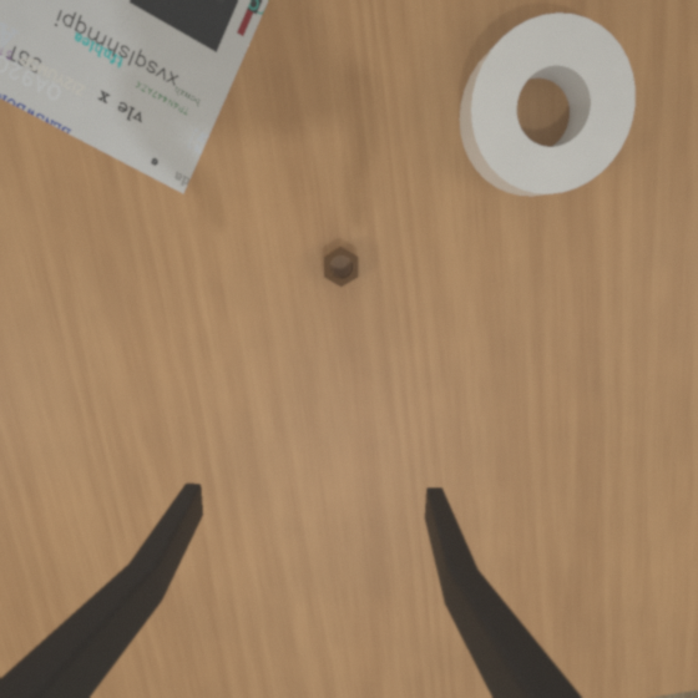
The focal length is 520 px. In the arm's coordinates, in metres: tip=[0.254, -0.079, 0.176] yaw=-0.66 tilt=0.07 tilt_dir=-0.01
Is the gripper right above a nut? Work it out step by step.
Nut: at (349, 276)
Where the gripper would land: (317, 360)
Error right in the image ≈ 0.015 m
Error up in the image ≈ 0.043 m
Image right, in the arm's axes = (cos(yaw), sin(yaw)) = (cos(-0.66), sin(-0.66)) = (0.790, -0.613)
Image up, in the arm's axes = (-sin(yaw), cos(yaw)) = (0.613, 0.790)
Move = error right × image right + error up × image up = 0.015 × (0.790, -0.613) + 0.043 × (0.613, 0.790) = (0.038, 0.025) m
New position = tip + move = (0.254, -0.079) + (0.038, 0.025) = (0.292, -0.054) m
Length of the move = √(0.038² + 0.025²) = 0.045 m
Lined up (within 0.02 m)? 0.045 ≥ 0.02, so no
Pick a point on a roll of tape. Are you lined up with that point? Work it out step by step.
Roll of tape: at (585, 87)
Where the gripper would land: (317, 360)
Error right in the image ≈ 0.113 m
Error up in the image ≈ 0.125 m
Image right, in the arm's axes = (cos(yaw), sin(yaw)) = (cos(-0.66), sin(-0.66)) = (0.790, -0.613)
Image up, in the arm's axes = (-sin(yaw), cos(yaw)) = (0.613, 0.790)
Move = error right × image right + error up × image up = 0.113 × (0.790, -0.613) + 0.125 × (0.613, 0.790) = (0.166, 0.029) m
New position = tip + move = (0.254, -0.079) + (0.166, 0.029) = (0.420, -0.050) m
Length of the move = √(0.166² + 0.029²) = 0.169 m
Lined up (within 0.02 m)? 0.169 ≥ 0.02, so no
